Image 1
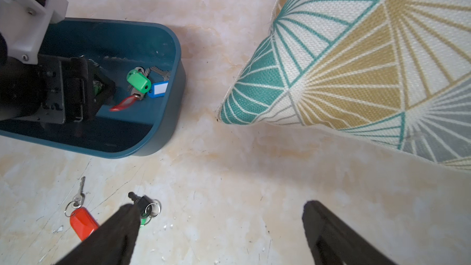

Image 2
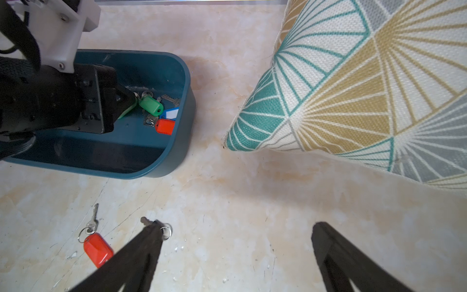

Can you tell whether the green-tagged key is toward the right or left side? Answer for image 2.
left
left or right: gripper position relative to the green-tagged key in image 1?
right
